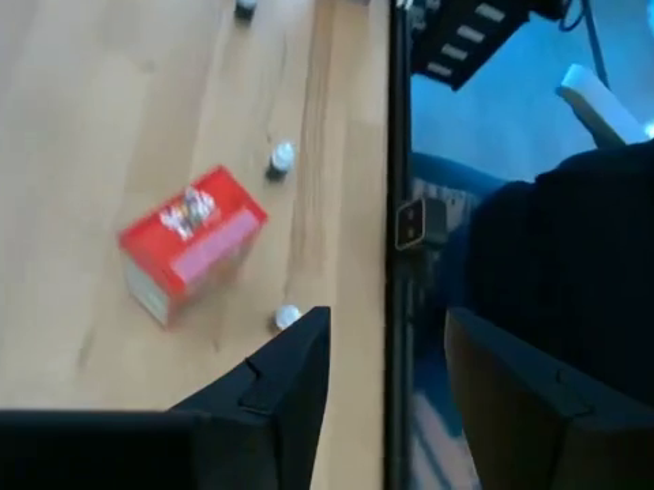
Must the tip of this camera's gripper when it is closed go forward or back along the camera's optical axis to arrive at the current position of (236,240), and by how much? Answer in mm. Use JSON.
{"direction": "forward", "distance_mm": 141}

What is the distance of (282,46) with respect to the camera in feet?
1.517

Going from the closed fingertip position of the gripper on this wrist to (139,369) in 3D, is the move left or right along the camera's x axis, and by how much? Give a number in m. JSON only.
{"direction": "left", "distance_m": 0.149}

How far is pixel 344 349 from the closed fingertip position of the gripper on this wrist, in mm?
281

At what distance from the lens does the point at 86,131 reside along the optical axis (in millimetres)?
362

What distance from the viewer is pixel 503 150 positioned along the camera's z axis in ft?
5.678

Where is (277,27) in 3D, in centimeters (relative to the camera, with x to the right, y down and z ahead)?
(-5.2, -22.9, 46.8)

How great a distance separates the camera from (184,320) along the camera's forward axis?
341mm

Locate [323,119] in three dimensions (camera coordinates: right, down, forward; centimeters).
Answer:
(-0.3, -12.9, 45.2)

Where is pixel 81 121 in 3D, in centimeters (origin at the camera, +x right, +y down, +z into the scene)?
(-19.8, -9.9, 36.3)

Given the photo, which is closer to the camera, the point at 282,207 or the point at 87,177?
the point at 87,177

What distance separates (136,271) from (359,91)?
0.326 meters

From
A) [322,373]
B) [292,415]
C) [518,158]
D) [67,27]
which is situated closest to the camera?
[292,415]

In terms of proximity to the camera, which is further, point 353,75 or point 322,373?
point 353,75

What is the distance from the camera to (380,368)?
0.388 metres

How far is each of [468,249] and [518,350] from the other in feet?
2.034

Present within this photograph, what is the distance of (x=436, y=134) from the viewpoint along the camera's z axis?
1.625 m

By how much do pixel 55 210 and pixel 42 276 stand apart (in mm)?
51

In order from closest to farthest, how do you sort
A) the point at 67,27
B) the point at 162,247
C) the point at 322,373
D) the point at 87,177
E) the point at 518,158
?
the point at 322,373 → the point at 162,247 → the point at 87,177 → the point at 67,27 → the point at 518,158

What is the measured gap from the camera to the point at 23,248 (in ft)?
1.047

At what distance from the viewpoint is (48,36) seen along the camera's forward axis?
376 millimetres

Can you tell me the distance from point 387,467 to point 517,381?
337 mm

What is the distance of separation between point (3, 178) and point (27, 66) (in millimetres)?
101

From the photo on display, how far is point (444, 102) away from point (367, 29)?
1279 mm

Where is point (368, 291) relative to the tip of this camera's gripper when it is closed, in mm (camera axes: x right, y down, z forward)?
(24, 23, 300)

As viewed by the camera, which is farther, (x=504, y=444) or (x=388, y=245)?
(x=388, y=245)

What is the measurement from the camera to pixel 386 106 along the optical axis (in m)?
0.492
